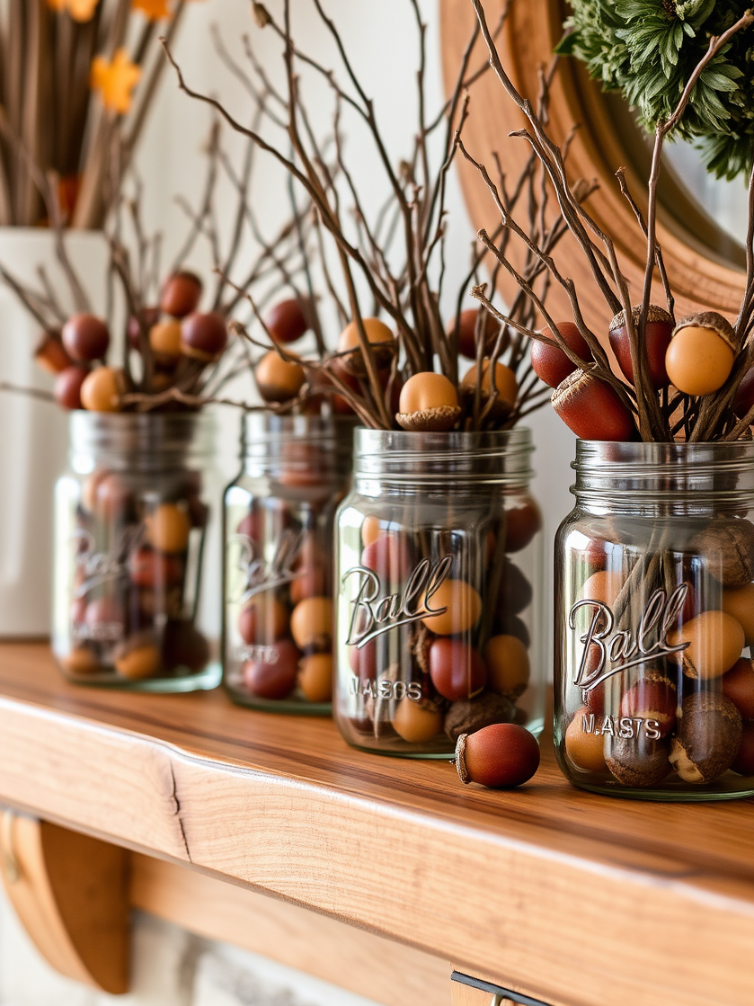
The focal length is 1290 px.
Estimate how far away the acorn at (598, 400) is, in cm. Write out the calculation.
Endpoints: (565, 377), (626, 440)
True size ≈ 3.5 cm
Size in the image = sqrt((626 - 565)^2 + (440 - 377)^2) = 88 px
Depth = focal length * true size / size in the image = 1290 * 3.5 / 88 = 51.3 cm
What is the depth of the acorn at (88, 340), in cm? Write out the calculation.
Endpoints: (85, 312), (85, 362)
True size ≈ 3.1 cm
Size in the image = 362 - 312 = 50 px
Depth = focal length * true size / size in the image = 1290 * 3.1 / 50 = 80.0 cm
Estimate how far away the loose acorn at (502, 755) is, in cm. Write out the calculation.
Endpoints: (455, 755), (539, 755)
True size ≈ 3.4 cm
Size in the image = 539 - 455 = 84 px
Depth = focal length * true size / size in the image = 1290 * 3.4 / 84 = 52.2 cm
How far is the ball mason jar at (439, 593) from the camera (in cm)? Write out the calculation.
Endpoints: (443, 431), (443, 758)
True size ≈ 15.0 cm
Size in the image = 758 - 431 = 327 px
Depth = focal length * true size / size in the image = 1290 * 15.0 / 327 = 59.2 cm
